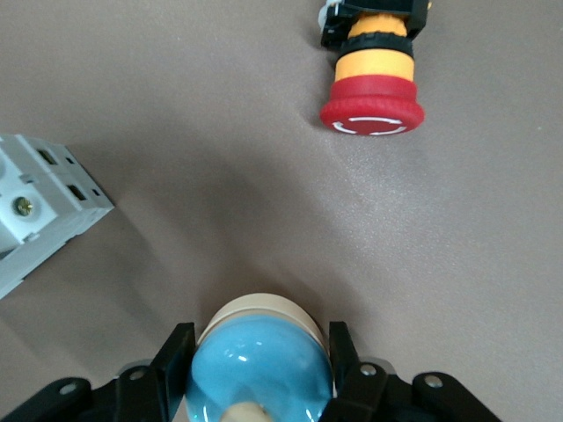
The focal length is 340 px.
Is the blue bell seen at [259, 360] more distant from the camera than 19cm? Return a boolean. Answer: false
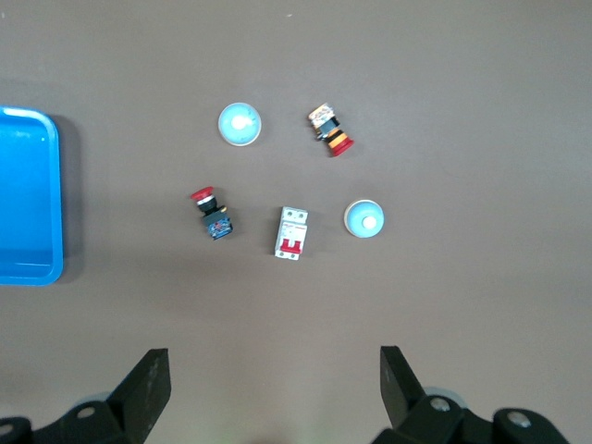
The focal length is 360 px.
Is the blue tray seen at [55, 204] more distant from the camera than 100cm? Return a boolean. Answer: false
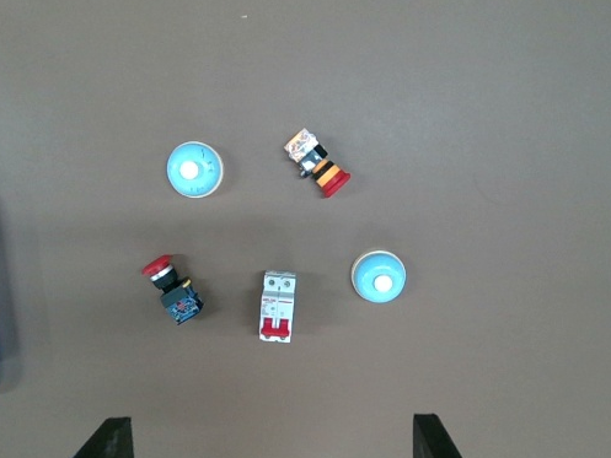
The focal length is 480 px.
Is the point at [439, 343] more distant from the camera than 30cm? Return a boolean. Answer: true
